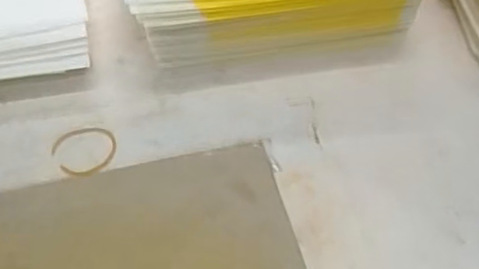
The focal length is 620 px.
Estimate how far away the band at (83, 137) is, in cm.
38.9
